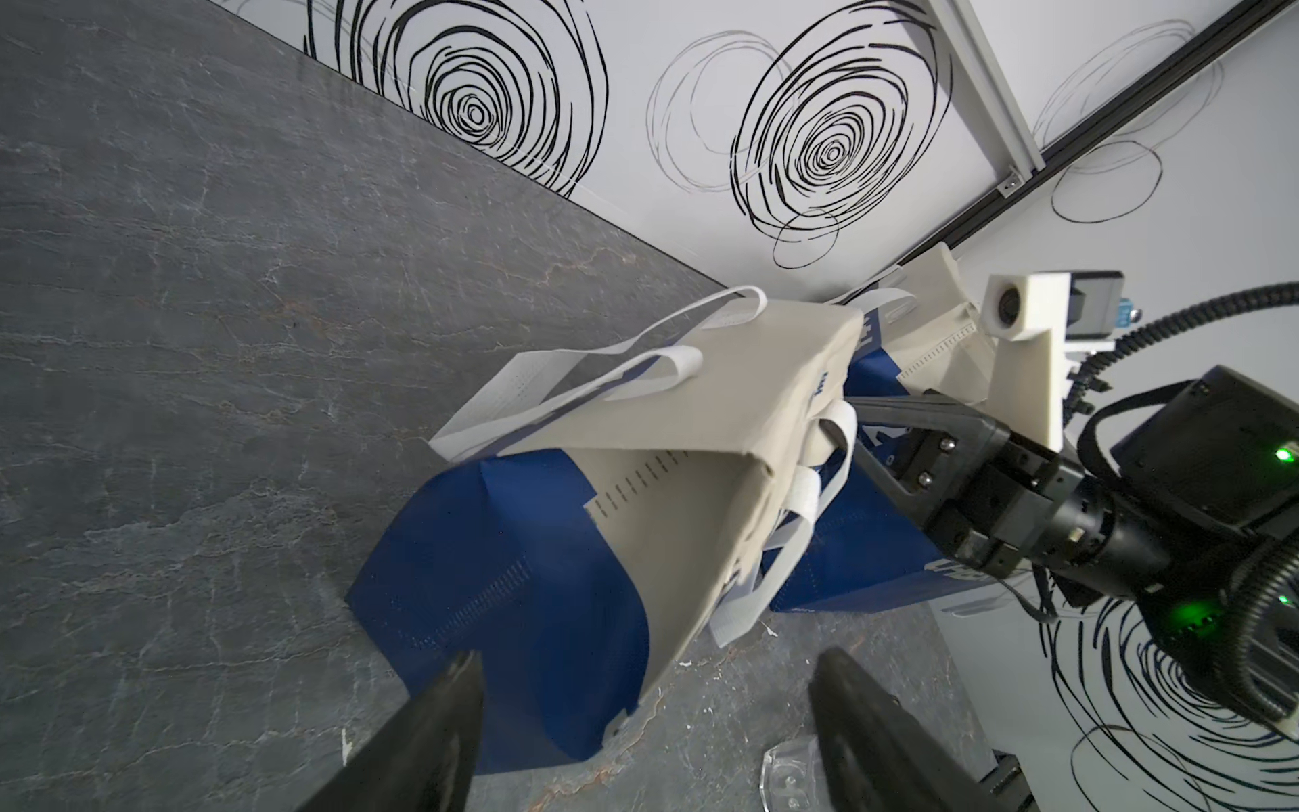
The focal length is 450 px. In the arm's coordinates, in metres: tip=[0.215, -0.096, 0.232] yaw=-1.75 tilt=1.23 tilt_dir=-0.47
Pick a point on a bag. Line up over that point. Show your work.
Bag: pixel (863, 579)
Spot straight below the gripper: (369, 738)
Offset right in the image ~ 0.344 m
Offset up in the image ~ 0.119 m
Image right, in the arm's axes = (cos(yaw), sin(yaw)) = (cos(-1.75), sin(-1.75)) = (-0.178, -0.984)
Image up, in the arm's axes = (-sin(yaw), cos(yaw)) = (0.984, -0.178)
Move = offset right * image right + offset up * image up = 0.344 * (-0.178, -0.984) + 0.119 * (0.984, -0.178) = (0.056, -0.360) m
Goal = tip + move = (0.215, -0.096) + (0.056, -0.360) = (0.271, -0.456) m
Distance to move = sqrt(0.056**2 + (-0.360)**2) = 0.364 m
Already lined up (within 0.02 m)? 0.364 >= 0.02, so no
